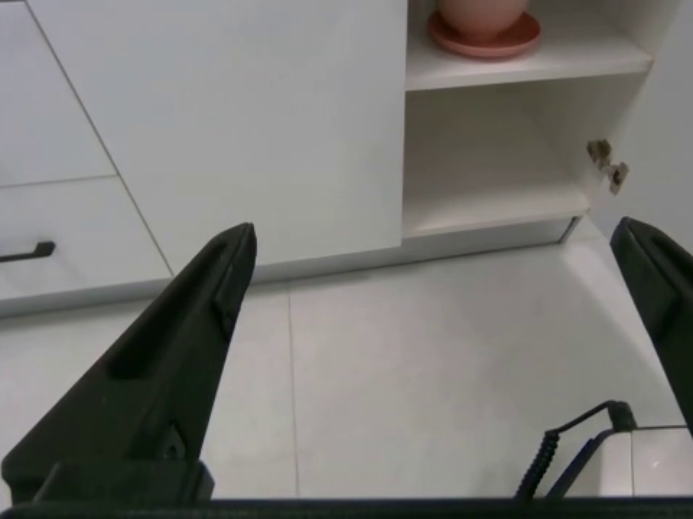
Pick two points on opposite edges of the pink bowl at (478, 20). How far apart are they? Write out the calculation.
True size: about 10.2 cm
Edge pixels: (445, 20), (516, 20)
Size in pixels = 516 - 445 = 71 px
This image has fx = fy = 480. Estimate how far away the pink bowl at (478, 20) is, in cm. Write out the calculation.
Distance from the camera = focal length * true size / size in pixels = 480 * 10.2 / 71 = 69.0 cm
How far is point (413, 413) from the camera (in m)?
0.757
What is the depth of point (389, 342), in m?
0.839
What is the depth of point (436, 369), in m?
0.808
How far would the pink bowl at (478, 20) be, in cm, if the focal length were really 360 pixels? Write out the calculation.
Distance from the camera = focal length * true size / size in pixels = 360 * 10.2 / 71 = 51.7 cm
